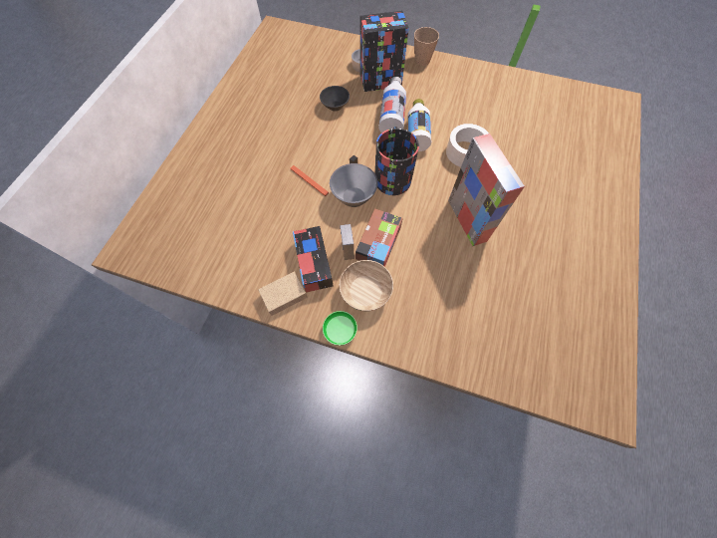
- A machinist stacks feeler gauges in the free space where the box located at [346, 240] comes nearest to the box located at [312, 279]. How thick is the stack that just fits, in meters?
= 0.037
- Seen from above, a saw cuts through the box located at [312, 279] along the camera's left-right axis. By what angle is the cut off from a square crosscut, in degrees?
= 13
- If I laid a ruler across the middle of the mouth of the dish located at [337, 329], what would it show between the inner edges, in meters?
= 0.068
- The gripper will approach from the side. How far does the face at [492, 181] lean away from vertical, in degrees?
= 1
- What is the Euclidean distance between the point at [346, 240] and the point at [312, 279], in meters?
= 0.107
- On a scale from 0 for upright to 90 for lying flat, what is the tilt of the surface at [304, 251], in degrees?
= 90
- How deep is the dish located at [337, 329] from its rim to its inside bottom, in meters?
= 0.014
